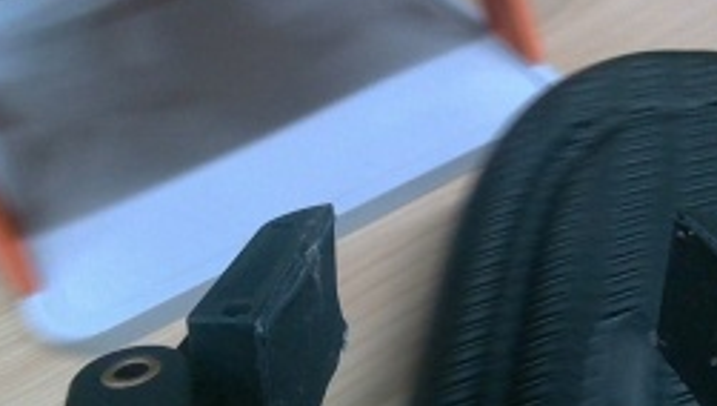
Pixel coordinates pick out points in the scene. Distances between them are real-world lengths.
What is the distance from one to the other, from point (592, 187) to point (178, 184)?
173 millimetres

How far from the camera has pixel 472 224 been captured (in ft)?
0.63

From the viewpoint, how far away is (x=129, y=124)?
1.006 ft

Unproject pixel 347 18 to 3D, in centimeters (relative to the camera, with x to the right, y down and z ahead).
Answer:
(-0.5, -10.0, 34.7)

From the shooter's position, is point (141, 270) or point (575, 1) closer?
point (141, 270)

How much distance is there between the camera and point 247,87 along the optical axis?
1.040 ft

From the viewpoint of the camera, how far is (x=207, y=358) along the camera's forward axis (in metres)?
0.07

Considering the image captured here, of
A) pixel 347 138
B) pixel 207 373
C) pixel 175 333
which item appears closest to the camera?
pixel 207 373

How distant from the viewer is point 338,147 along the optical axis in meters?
0.28

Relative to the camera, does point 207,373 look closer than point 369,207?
Yes

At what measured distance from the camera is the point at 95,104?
319 millimetres

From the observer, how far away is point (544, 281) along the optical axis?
6.86 inches

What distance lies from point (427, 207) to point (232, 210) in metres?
0.08

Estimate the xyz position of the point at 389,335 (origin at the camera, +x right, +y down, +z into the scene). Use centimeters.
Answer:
(1.2, 4.9, 22.5)

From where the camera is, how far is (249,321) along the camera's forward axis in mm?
72

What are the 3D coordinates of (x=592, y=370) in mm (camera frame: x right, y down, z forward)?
(62, 44, 156)

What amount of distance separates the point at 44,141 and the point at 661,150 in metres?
0.27

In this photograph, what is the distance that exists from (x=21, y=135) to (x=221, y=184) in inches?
4.13

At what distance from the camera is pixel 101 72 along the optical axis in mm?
337

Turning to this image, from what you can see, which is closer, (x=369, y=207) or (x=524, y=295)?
(x=524, y=295)

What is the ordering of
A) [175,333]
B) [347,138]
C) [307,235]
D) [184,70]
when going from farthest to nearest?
[184,70] > [347,138] > [175,333] > [307,235]

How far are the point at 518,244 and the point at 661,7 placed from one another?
0.794 ft
